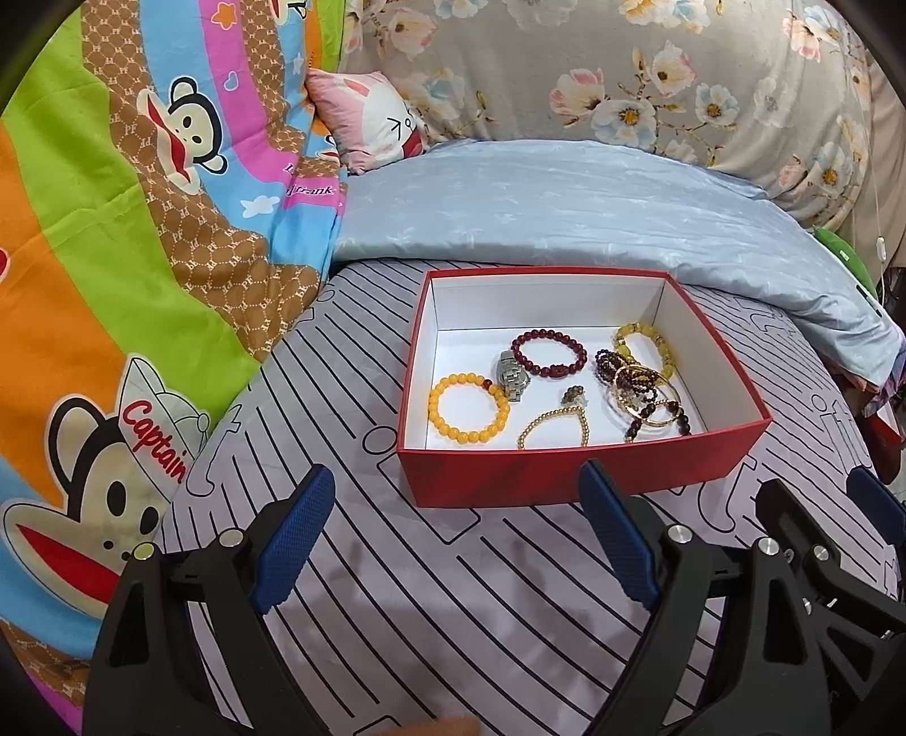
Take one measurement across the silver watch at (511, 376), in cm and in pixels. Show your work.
Actual size: about 3.4 cm
Opposite edges: (499, 357), (522, 394)
Size in pixels = sqrt((522 - 499)^2 + (394 - 357)^2) = 44 px
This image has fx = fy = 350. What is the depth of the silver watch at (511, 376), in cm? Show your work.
Distance from the camera = focal length * actual size / size in pixels = 350 * 3.4 / 44 = 27.0 cm
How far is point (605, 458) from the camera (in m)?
0.158
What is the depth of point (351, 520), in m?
0.201
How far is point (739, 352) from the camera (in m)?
0.279
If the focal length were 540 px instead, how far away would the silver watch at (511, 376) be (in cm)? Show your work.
Distance from the camera = focal length * actual size / size in pixels = 540 * 3.4 / 44 = 41.7 cm
